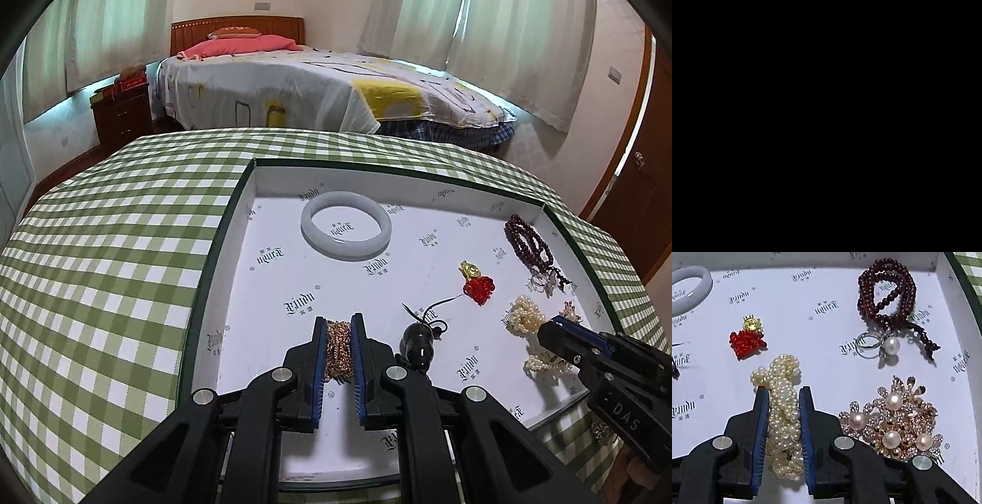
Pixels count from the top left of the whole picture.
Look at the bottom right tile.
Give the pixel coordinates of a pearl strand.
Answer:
(784, 392)

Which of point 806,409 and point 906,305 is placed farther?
point 906,305

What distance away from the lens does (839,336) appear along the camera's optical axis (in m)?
0.173

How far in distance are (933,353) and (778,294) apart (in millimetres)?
131

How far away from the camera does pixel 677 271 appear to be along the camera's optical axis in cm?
21.7

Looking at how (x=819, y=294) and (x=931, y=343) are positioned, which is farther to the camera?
(x=819, y=294)

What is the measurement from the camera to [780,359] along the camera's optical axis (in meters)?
0.150

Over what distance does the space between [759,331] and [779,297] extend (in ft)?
0.140

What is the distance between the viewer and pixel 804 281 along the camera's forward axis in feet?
0.680

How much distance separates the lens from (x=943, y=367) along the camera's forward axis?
0.155 m

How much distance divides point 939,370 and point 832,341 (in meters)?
0.075

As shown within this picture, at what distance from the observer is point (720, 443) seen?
7.5 centimetres

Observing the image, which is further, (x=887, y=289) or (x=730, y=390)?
(x=887, y=289)

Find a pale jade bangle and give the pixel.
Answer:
(681, 291)

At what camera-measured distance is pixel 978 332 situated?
0.453 feet

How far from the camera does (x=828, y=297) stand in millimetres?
195

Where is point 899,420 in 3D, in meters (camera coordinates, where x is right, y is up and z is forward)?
(0.038, -0.023, 0.129)

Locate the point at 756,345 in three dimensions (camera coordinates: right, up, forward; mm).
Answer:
(-48, 21, 165)

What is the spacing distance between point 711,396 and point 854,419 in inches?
3.52
